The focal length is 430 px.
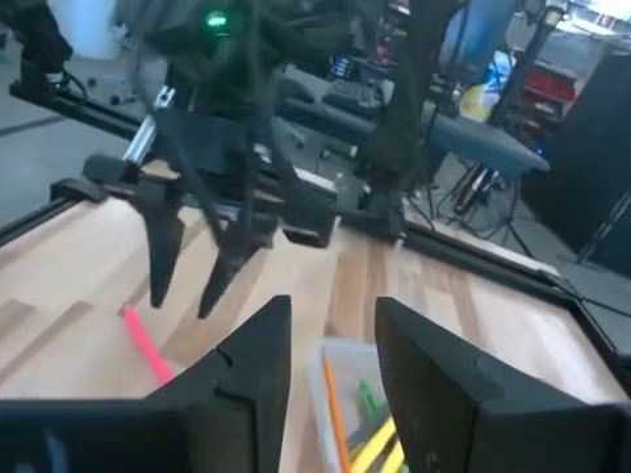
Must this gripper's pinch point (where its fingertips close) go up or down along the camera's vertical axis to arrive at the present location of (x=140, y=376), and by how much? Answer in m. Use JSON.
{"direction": "down", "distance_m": 0.090}

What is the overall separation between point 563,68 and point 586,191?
4.600ft

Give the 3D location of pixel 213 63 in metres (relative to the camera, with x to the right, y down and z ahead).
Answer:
(-0.067, -0.113, 0.276)

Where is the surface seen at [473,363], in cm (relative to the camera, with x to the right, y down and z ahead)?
(2.6, 2.1, 7.1)

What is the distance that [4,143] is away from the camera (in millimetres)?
2209

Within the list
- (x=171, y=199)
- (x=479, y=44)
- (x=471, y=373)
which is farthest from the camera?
(x=479, y=44)

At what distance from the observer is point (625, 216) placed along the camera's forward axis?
362.1cm

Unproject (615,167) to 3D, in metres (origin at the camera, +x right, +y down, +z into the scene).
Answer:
(2.541, -0.584, 3.723)

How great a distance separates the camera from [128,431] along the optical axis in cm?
3.4

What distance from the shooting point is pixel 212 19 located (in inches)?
10.08

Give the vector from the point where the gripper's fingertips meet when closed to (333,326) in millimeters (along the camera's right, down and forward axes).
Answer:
(14, 78, 356)

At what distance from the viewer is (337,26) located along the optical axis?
1.074ft

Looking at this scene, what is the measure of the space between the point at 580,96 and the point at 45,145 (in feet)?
15.216

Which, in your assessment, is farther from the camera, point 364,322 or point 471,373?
point 364,322

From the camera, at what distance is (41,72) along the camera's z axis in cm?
68.1

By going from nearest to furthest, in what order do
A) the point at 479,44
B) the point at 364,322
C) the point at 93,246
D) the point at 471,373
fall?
the point at 471,373 → the point at 93,246 → the point at 364,322 → the point at 479,44

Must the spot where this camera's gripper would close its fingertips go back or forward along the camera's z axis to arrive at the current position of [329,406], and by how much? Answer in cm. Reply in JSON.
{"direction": "forward", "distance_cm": 21.3}

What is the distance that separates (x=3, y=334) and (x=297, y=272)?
0.313 meters

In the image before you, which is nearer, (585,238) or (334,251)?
(334,251)

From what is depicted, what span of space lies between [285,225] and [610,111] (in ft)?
15.101

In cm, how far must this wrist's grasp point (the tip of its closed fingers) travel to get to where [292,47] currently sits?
25.2

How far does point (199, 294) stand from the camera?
43.2 centimetres

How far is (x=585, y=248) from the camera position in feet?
12.535

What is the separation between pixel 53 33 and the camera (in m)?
0.639

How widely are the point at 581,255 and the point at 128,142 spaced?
4133mm

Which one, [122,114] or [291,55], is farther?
[122,114]

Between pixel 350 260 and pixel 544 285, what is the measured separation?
1.216 feet
